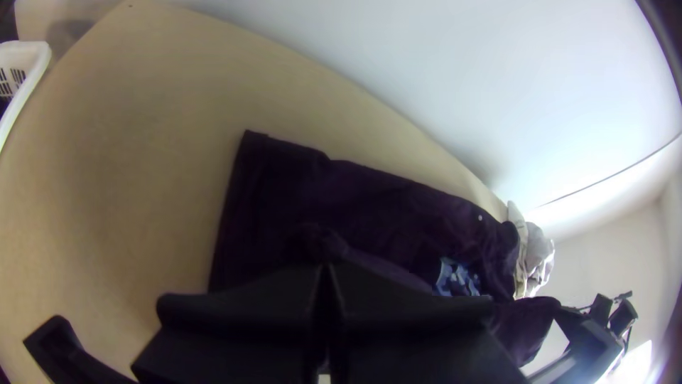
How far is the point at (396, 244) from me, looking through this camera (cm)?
26.4 centimetres
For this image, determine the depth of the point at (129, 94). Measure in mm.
174 millimetres
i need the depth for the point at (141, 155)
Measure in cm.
17.1 centimetres
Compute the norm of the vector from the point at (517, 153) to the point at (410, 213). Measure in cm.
60.7 centimetres
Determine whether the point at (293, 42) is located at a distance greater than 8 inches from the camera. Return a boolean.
True
